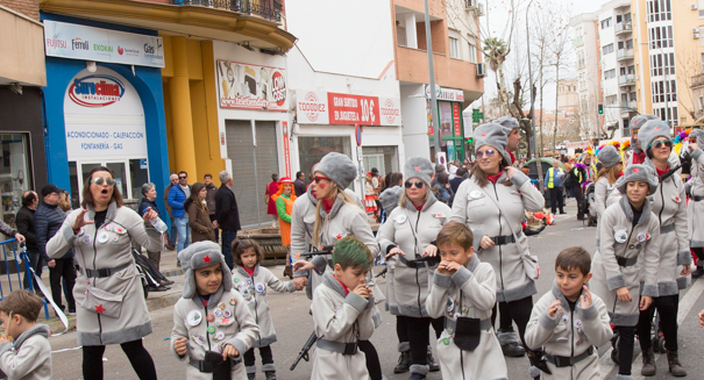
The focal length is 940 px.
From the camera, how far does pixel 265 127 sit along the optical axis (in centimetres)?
2821

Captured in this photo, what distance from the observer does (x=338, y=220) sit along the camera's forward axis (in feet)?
23.1

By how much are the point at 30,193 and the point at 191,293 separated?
32.8 ft

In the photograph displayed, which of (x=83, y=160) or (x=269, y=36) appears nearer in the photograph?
(x=83, y=160)

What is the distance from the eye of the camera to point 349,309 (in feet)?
16.4

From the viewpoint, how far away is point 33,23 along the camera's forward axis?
19.7 meters

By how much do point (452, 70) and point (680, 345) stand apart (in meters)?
33.8

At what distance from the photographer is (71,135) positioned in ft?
70.0

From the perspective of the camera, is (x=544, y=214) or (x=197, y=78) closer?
(x=544, y=214)

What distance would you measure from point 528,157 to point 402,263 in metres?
33.7

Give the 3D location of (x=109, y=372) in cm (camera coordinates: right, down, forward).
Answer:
(-230, 175, 919)

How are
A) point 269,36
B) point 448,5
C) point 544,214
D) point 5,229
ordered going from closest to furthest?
point 544,214 → point 5,229 → point 269,36 → point 448,5

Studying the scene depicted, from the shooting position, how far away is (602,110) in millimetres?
56262

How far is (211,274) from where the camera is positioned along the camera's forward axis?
523 centimetres

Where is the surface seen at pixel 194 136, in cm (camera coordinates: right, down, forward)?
(-406, -139, 2509)

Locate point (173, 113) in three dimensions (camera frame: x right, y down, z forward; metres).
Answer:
(-4.49, -1.94, 24.54)

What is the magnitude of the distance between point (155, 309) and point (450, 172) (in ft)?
53.8

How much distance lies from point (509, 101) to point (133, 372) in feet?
113

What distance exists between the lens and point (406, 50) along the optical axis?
122 feet

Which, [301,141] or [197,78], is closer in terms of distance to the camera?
[197,78]

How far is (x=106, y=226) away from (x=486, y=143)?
2.91 metres

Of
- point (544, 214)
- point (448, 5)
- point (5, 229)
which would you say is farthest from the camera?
point (448, 5)

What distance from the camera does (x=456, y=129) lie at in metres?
42.2
